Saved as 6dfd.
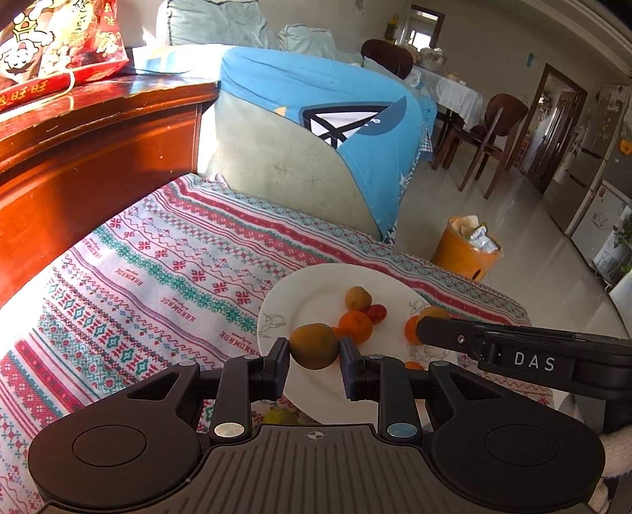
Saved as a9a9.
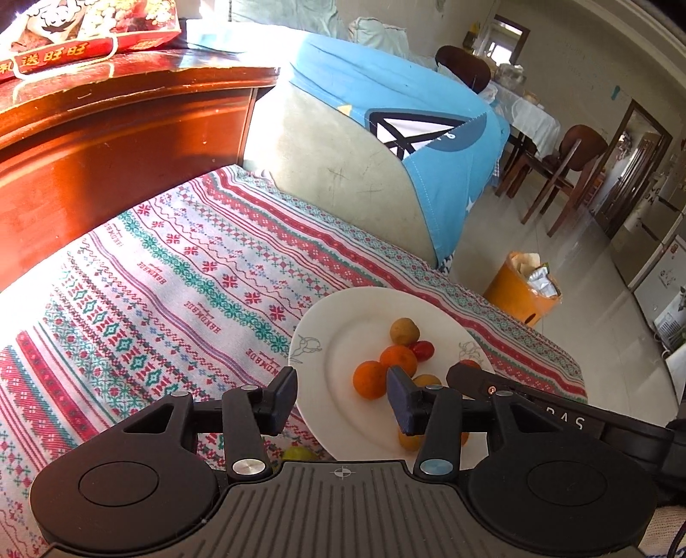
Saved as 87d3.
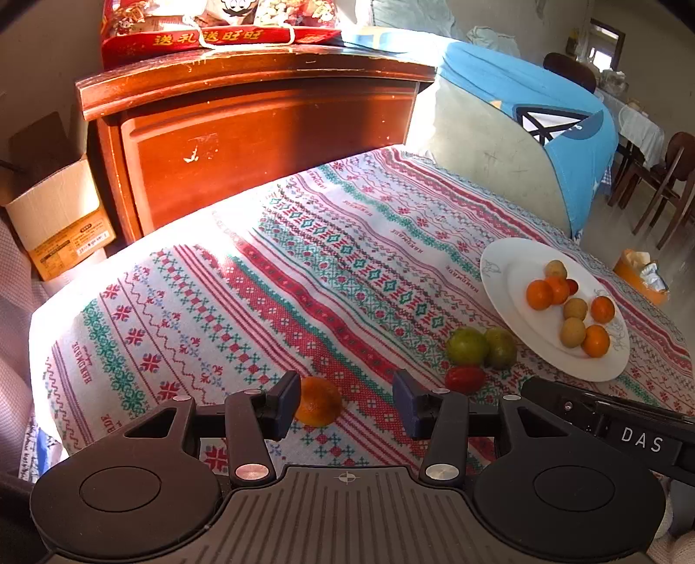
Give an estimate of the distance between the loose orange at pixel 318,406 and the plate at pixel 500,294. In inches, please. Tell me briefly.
Somewhere around 7.9 inches.
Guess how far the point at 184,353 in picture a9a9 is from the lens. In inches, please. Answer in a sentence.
It's roughly 8.5 inches from the lens.
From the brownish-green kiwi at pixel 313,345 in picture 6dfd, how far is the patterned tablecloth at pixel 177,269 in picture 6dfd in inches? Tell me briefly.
Roughly 8.5 inches in a straight line.
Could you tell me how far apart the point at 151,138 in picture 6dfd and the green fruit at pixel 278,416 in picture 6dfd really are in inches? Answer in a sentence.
They're about 13.6 inches apart.
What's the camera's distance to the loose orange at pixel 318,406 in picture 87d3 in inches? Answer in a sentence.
It's roughly 6.8 inches from the lens.
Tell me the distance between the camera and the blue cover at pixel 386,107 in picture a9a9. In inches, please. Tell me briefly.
Roughly 12.4 inches from the viewpoint.
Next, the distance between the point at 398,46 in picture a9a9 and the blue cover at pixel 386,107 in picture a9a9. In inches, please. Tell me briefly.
Just about 40.4 inches.
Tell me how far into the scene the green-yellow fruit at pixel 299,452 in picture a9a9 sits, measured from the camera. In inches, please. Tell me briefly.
Somewhere near 7.2 inches.
